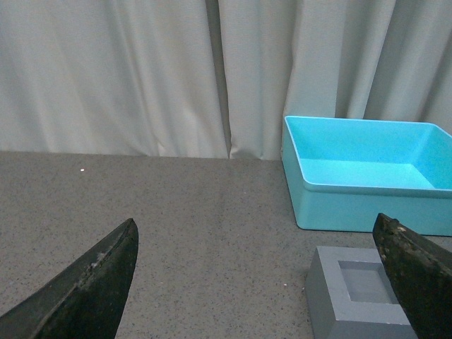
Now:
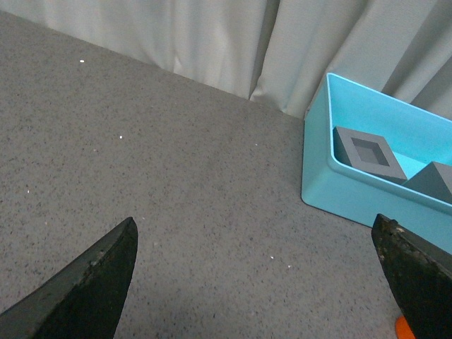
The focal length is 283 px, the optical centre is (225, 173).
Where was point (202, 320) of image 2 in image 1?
out of view
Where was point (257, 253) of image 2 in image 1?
[270, 285]
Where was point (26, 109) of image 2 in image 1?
[44, 221]
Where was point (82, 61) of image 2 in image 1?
[82, 169]
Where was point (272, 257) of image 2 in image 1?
[285, 284]
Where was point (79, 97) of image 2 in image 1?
[85, 198]
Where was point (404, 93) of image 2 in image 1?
[354, 112]
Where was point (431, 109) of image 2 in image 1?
[383, 117]
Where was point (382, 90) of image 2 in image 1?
[335, 116]
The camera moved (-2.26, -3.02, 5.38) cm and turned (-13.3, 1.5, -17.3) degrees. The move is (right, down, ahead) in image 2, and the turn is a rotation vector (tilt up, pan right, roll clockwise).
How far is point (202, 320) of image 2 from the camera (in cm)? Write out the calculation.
In image 1: out of view, so can't triangulate
Depth by eye ≈ 28.7 cm
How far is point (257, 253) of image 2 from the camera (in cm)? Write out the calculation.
In image 1: (270, 285)
Lens distortion: small
Corrected for the turn = (270, 285) rotated by (13.3, -1.5, 17.3) degrees = (236, 221)
Parallax in y = 221 - 253 = -32 px
Pixels from centre = 221 - 173 = 48 px
Depth = (focal length * move down - pixels from centre * move ahead) / parallax = (283 * (-3.02) - 48 * 5.38) / (-32) = (-854.66 - 258.24) / (-32) = -1112.9 / (-32) = 34.8 cm
